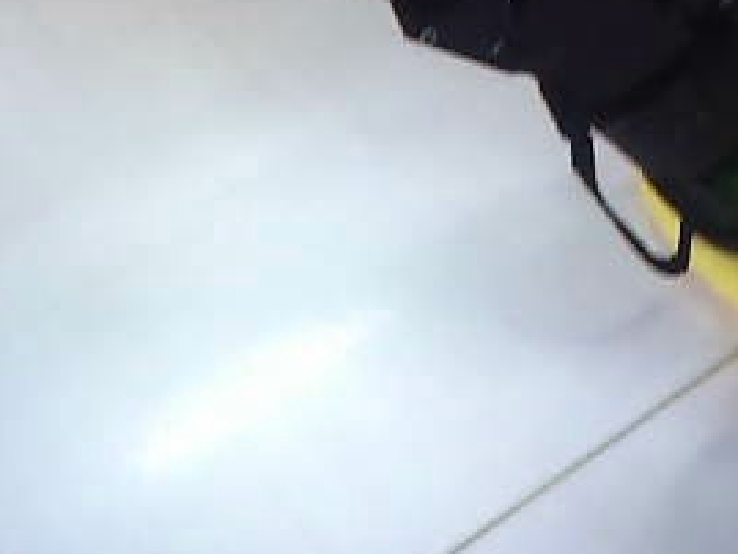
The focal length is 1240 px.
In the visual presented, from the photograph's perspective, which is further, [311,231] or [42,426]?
[311,231]

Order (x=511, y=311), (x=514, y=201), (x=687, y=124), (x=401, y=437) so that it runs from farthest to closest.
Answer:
(x=514, y=201) > (x=511, y=311) > (x=401, y=437) > (x=687, y=124)

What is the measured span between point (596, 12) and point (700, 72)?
1.97 inches

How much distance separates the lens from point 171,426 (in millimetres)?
529

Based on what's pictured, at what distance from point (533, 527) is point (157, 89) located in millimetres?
325

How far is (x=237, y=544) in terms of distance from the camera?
49.0cm

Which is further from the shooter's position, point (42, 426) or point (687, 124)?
point (42, 426)

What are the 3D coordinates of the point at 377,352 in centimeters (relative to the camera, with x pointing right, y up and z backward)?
(0.4, -3.3, -54.8)

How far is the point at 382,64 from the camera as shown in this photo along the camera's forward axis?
673mm

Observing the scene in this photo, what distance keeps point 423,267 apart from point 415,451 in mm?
101

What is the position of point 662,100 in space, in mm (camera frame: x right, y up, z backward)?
(92, 55, -391)

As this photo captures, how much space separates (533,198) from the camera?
1.977 ft

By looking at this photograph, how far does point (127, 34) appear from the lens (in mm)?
704

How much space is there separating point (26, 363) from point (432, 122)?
9.23 inches

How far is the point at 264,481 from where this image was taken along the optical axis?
1.669 feet

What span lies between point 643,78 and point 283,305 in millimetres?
236

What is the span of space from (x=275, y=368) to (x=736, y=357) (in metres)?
0.200

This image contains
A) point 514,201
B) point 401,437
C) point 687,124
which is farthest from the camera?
point 514,201

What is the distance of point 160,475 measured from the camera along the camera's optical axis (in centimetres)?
51.4

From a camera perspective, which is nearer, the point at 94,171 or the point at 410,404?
the point at 410,404

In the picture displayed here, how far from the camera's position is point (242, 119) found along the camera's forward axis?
653mm

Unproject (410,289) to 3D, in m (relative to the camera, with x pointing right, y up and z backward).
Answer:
(0.019, -0.006, -0.571)

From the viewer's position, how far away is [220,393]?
0.540 m
